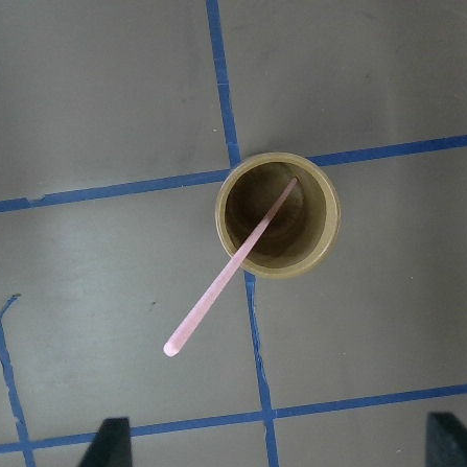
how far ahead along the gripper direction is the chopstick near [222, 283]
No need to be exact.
It's 13 centimeters.
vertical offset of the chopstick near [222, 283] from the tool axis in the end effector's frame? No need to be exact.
It's 3 centimeters up.
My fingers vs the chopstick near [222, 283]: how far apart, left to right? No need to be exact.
Just about 2 centimeters left.
